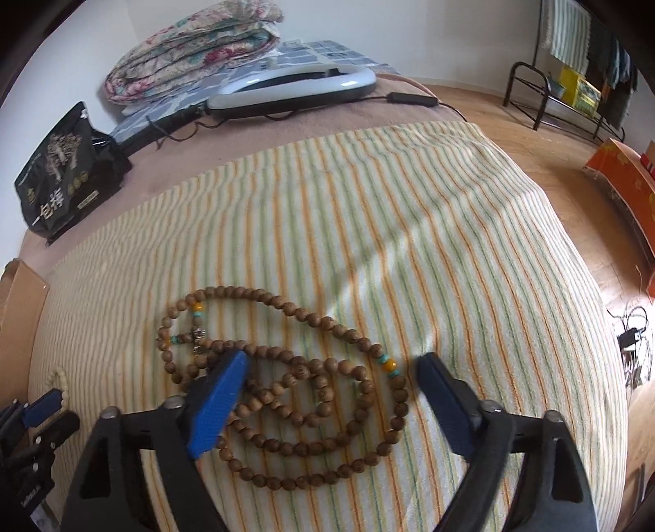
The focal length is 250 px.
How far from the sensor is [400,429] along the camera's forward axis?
9.3 centimetres

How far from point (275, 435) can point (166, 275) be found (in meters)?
0.12

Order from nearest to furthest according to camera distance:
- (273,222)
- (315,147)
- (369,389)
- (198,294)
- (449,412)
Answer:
(449,412), (369,389), (198,294), (273,222), (315,147)

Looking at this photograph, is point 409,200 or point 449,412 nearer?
point 449,412

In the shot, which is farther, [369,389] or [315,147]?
[315,147]

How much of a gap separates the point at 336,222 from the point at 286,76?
39.9 centimetres

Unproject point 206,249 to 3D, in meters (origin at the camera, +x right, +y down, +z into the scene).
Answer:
(-0.080, -0.023, 0.150)

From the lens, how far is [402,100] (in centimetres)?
24.8

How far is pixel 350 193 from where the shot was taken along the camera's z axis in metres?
0.16

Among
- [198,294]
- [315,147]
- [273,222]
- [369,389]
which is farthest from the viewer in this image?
[315,147]

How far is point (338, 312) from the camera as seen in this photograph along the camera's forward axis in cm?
12.3

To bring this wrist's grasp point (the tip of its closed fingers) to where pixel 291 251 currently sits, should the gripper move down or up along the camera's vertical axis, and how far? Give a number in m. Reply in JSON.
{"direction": "up", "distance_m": 0.056}

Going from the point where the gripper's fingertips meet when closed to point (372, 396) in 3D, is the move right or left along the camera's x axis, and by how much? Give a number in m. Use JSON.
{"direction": "right", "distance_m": 0.018}

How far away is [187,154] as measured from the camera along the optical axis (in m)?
0.24

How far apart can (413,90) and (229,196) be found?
1.096ft

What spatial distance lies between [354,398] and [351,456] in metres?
0.03

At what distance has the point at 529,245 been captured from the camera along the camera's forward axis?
13.2 cm

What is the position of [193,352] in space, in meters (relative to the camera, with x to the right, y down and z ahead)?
(-0.073, 0.037, 0.117)

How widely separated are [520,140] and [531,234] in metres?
1.20

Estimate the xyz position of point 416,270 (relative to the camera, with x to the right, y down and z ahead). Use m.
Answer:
(0.047, -0.007, 0.130)

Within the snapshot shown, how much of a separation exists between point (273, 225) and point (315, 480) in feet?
0.47

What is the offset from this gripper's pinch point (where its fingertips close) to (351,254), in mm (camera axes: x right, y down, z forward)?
(11, -53, 8)

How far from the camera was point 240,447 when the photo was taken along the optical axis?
95mm

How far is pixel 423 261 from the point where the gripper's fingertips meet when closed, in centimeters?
7.1

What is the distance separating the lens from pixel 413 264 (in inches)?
5.20

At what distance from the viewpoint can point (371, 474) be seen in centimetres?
8.6
